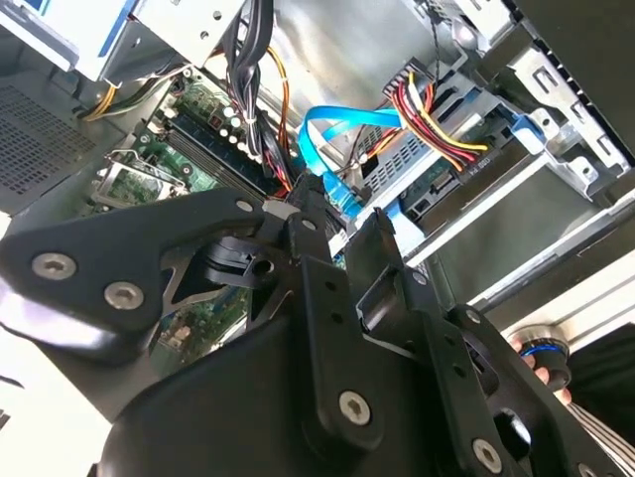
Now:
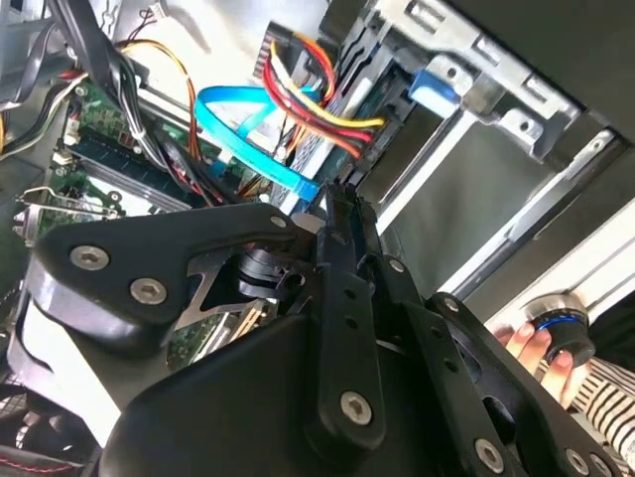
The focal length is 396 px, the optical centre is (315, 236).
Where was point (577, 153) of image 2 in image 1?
[622, 196]
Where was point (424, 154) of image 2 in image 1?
[505, 178]
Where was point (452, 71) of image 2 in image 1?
[547, 121]
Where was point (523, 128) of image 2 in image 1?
[584, 172]
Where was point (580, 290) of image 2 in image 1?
[567, 324]
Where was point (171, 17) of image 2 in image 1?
[279, 28]
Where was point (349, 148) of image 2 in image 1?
[455, 163]
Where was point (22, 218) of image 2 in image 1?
[103, 173]
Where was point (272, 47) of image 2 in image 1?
[410, 75]
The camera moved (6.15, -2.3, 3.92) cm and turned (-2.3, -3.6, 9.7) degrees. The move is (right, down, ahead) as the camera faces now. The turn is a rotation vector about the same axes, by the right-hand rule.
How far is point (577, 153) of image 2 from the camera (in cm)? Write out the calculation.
Match in image 1: (622, 196)
Lens distortion: small
Corrected for the turn = (622, 196) rotated by (2.3, 3.6, -9.7) degrees = (653, 121)
Parallax in x = 653 - 577 = 76 px
Pixels from centre = 653 - 315 = 338 px
Depth = (focal length * move right - pixels from centre * move ahead) / parallax = (396 * 6.15 - 338 * 3.92) / 76 = (2435.4 - 1324.96) / 76 = 1110.44 / 76 = 14.6 cm
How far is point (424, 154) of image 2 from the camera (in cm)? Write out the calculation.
Match in image 1: (505, 178)
Lens distortion: small
Corrected for the turn = (505, 178) rotated by (2.3, 3.6, -9.7) degrees = (524, 125)
Parallax in x = 524 - 424 = 100 px
Pixels from centre = 524 - 315 = 209 px
Depth = (focal length * move right - pixels from centre * move ahead) / parallax = (396 * 6.15 - 209 * 3.92) / 100 = (2435.4 - 819.28) / 100 = 1616.12 / 100 = 16.2 cm
